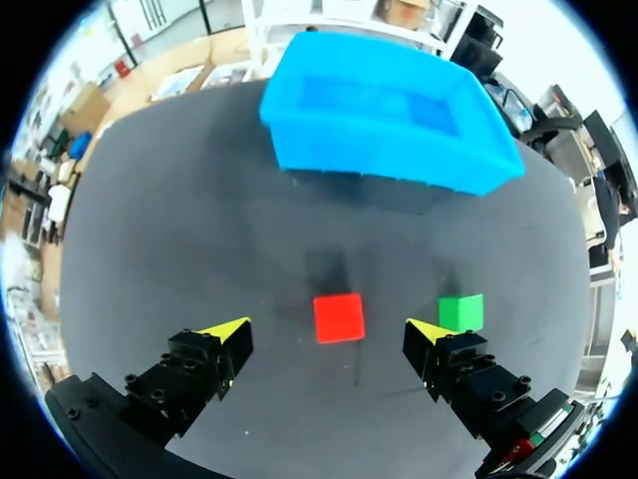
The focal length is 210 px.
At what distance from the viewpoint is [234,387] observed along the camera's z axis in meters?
0.13

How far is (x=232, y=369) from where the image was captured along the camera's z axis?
0.256ft

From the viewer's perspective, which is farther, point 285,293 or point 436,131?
point 436,131

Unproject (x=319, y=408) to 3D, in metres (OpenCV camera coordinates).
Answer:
(-0.007, 0.135, 0.135)

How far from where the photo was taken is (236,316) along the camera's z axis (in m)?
0.15

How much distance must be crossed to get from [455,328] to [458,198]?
0.13 m

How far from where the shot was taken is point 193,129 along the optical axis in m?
0.18

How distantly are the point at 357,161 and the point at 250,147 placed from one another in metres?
0.10

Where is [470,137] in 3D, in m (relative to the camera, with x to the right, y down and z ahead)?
(0.172, -0.129, 0.187)

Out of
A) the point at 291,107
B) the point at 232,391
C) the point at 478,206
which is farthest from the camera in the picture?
the point at 478,206

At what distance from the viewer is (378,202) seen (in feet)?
0.58

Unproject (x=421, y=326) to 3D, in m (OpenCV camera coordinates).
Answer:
(0.043, 0.038, 0.086)

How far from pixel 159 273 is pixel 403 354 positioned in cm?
22.6

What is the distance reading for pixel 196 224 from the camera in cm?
15.9

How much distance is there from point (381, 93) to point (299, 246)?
21.7 centimetres

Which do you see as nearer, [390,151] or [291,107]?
[390,151]

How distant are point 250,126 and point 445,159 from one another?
0.19m

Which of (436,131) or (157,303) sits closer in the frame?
(157,303)

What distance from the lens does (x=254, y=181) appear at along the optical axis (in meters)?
0.17

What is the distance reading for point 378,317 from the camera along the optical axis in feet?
0.51

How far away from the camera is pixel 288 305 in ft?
0.50

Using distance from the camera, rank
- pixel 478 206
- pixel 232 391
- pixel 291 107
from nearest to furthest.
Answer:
pixel 232 391 < pixel 291 107 < pixel 478 206

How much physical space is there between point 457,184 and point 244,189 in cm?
20.0
